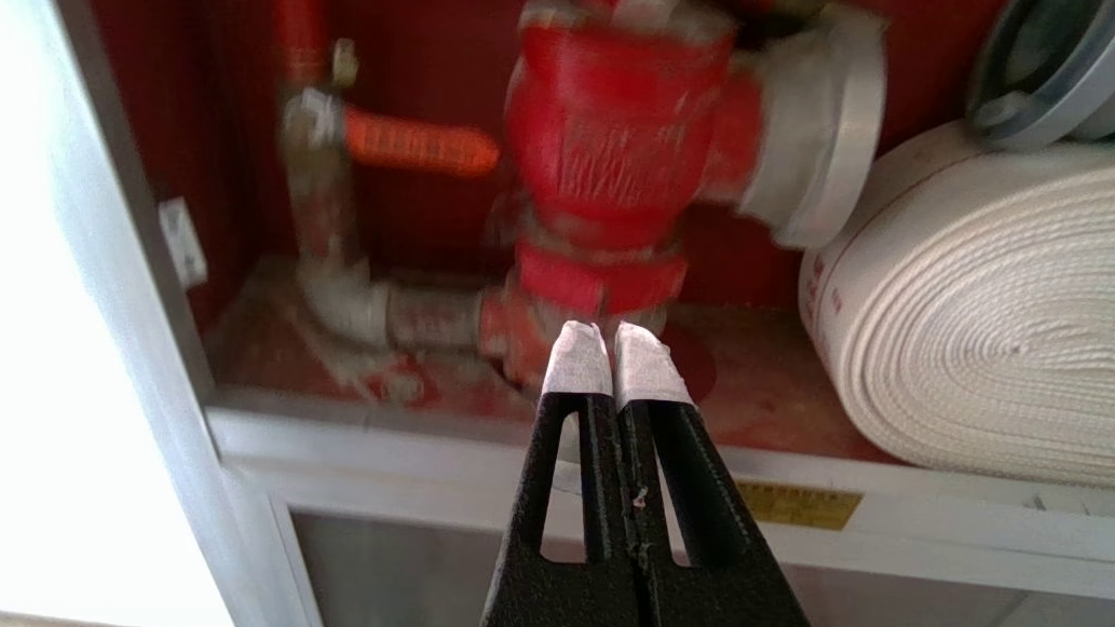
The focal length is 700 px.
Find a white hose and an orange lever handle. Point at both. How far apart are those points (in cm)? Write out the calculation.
White hose: at (1018, 290), depth ≈ 34.3 cm
Orange lever handle: at (390, 142), depth ≈ 34.1 cm
Offset in the image plane ≈ 31.8 cm
Depth offset = 34.3 − 34.1 = 0.2 cm
Total distance = √(offset in the image plane² + depth offset²) = √(31.8² + 0.2²) = 31.8 cm
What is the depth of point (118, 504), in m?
0.866
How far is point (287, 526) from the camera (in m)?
0.470
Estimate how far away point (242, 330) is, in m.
0.473
